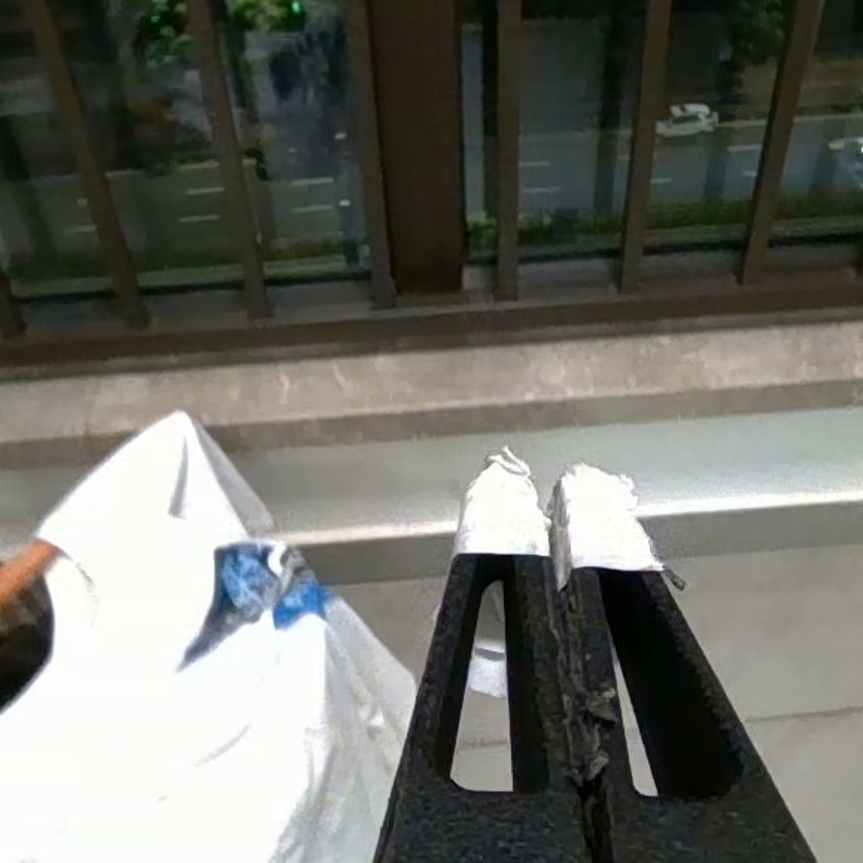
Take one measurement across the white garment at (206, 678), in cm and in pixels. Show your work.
Real size ≈ 27.2 cm
Edge pixels: (7, 707), (386, 652)
Apparent size = √((386 - 7)² + (707 - 652)²) = 383 px
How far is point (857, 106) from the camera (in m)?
0.911
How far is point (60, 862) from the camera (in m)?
0.586
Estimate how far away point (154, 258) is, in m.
0.982
